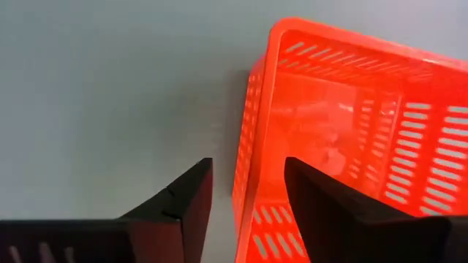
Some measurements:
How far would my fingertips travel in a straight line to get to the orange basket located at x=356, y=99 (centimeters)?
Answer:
10.4 centimetres
